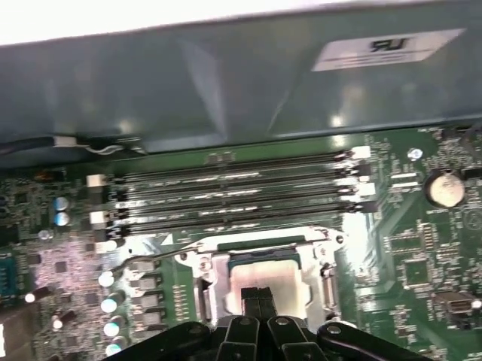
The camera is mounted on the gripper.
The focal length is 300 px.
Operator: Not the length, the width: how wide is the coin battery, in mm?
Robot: 23
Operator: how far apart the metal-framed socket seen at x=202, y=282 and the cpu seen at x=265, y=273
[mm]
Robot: 37
